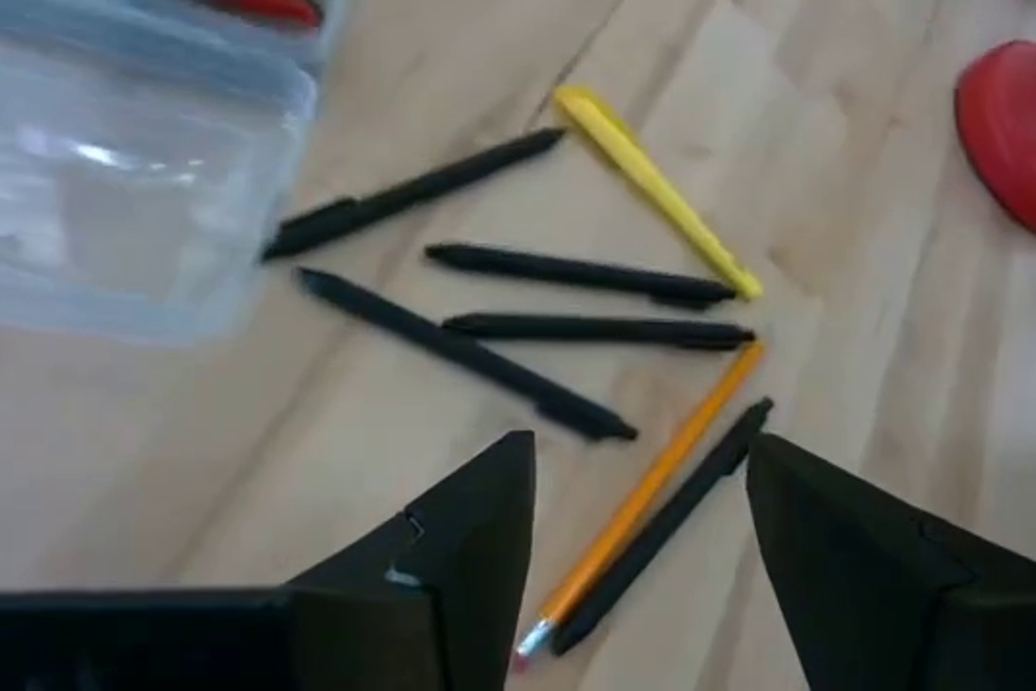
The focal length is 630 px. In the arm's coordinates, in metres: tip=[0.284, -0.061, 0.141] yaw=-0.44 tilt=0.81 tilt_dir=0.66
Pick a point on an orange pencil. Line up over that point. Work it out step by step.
Orange pencil: pixel (622, 527)
Where the gripper would land: (438, 528)
Error right in the picture ≈ 0.080 m
Error up in the picture ≈ 0.002 m
Picture right, in the arm's axes = (cos(yaw), sin(yaw)) = (cos(-0.44), sin(-0.44)) = (0.905, -0.426)
Picture up, in the arm's axes = (-sin(yaw), cos(yaw)) = (0.426, 0.905)
Move = error right × picture right + error up × picture up = 0.080 × (0.905, -0.426) + 0.002 × (0.426, 0.905) = (0.073, -0.032) m
Goal = tip + move = (0.284, -0.061) + (0.073, -0.032) = (0.357, -0.093) m
Length of the move = √(0.073² + (-0.032)²) = 0.080 m
Already lined up (within 0.02 m)? 0.080 ≥ 0.02, so no
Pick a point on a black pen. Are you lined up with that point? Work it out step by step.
Black pen: pixel (338, 219)
Where the gripper would land: (438, 528)
Error right in the picture ≈ -0.054 m
Error up in the picture ≈ 0.126 m
Picture right, in the arm's axes = (cos(yaw), sin(yaw)) = (cos(-0.44), sin(-0.44)) = (0.905, -0.426)
Picture up, in the arm's axes = (-sin(yaw), cos(yaw)) = (0.426, 0.905)
Move = error right × picture right + error up × picture up = -0.054 × (0.905, -0.426) + 0.126 × (0.426, 0.905) = (0.005, 0.137) m
Goal = tip + move = (0.284, -0.061) + (0.005, 0.137) = (0.289, 0.076) m
Length of the move = √(0.005² + 0.137²) = 0.137 m
Lined up (within 0.02 m)? 0.137 ≥ 0.02, so no
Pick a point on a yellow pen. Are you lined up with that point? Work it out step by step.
Yellow pen: pixel (583, 105)
Where the gripper would land: (438, 528)
Error right in the picture ≈ 0.058 m
Error up in the picture ≈ 0.222 m
Picture right, in the arm's axes = (cos(yaw), sin(yaw)) = (cos(-0.44), sin(-0.44)) = (0.905, -0.426)
Picture up, in the arm's axes = (-sin(yaw), cos(yaw)) = (0.426, 0.905)
Move = error right × picture right + error up × picture up = 0.058 × (0.905, -0.426) + 0.222 × (0.426, 0.905) = (0.147, 0.176) m
Goal = tip + move = (0.284, -0.061) + (0.147, 0.176) = (0.431, 0.115) m
Length of the move = √(0.147² + 0.176²) = 0.229 m
Lined up (within 0.02 m)? 0.229 ≥ 0.02, so no
